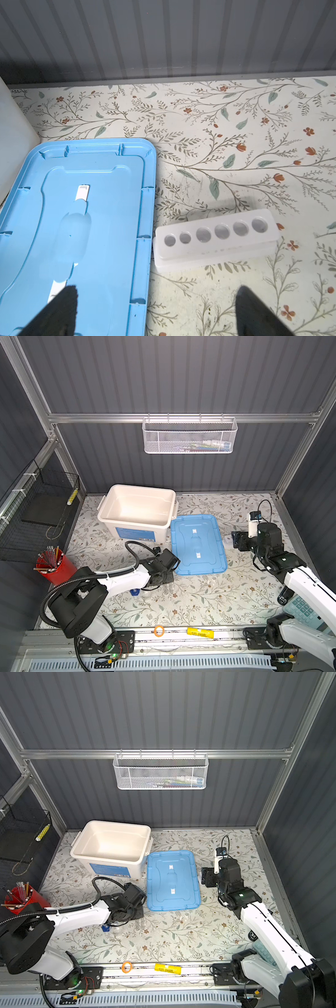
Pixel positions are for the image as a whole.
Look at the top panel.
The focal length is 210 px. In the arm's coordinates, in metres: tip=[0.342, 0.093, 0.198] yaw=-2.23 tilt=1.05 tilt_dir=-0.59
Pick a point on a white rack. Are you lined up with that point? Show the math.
White rack: pixel (216, 238)
Going straight down, the gripper lands at: (172, 313)
Gap right in the picture: about 0.057 m
Gap up in the picture: about 0.067 m
Picture right, in the arm's axes = (cos(yaw), sin(yaw)) = (cos(-2.23), sin(-2.23)) = (-0.612, -0.790)
Picture up, in the arm's axes = (-sin(yaw), cos(yaw)) = (0.790, -0.612)
Move = gap right * picture right + gap up * picture up = 0.057 * (-0.612, -0.790) + 0.067 * (0.790, -0.612) = (0.018, -0.086) m
New position = tip + move = (0.342, 0.093) + (0.018, -0.086) = (0.360, 0.007) m
Length of the move = sqrt(0.018^2 + (-0.086)^2) = 0.088 m
Lined up (within 0.02 m)? 0.088 >= 0.02, so no
